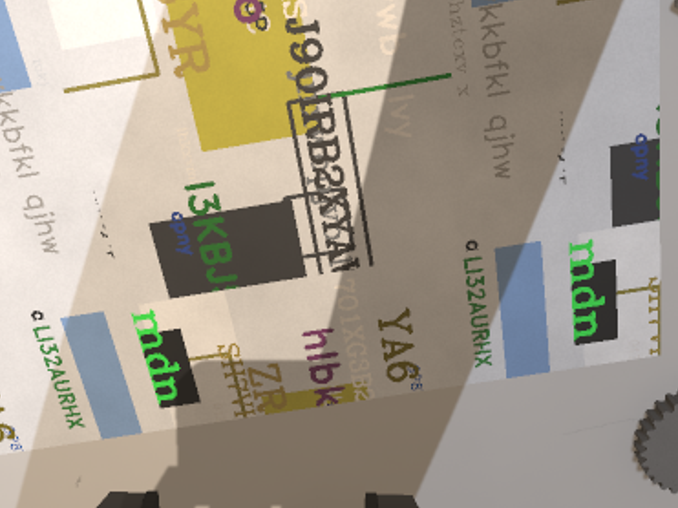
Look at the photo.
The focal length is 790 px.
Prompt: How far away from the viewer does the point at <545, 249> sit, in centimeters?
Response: 25.3 cm

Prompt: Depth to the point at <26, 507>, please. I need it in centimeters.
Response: 28.6 cm

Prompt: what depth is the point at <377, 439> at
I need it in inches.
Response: 10.9 in

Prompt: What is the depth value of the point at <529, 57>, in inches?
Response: 9.2 in

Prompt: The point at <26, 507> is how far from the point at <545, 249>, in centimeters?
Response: 20.8 cm

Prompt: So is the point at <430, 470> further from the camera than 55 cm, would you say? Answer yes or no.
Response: no

